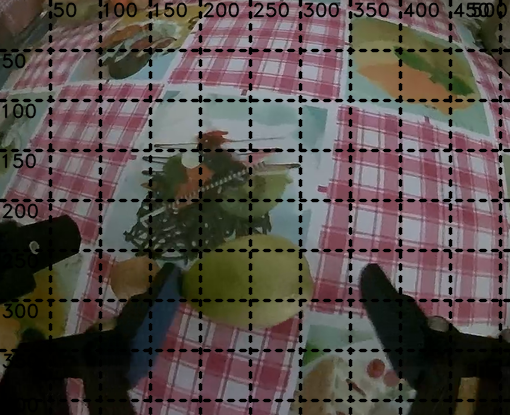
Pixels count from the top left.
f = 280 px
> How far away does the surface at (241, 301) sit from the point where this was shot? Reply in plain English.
Around 99 mm.
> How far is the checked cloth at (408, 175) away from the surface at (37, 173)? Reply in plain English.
About 256 mm, straight-line.
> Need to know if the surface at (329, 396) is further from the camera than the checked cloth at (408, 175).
No.
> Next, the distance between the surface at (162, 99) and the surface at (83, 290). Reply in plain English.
Straight line: 132 mm.
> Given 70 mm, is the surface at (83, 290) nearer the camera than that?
No.
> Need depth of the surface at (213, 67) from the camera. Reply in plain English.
Roughly 182 mm from the viewpoint.
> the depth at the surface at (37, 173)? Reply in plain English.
About 170 mm.
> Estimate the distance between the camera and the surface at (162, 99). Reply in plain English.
177 mm, roughly.
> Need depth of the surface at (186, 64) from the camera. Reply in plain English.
Depth: 187 mm.
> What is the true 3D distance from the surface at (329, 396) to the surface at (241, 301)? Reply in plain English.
Straight line: 67 mm.
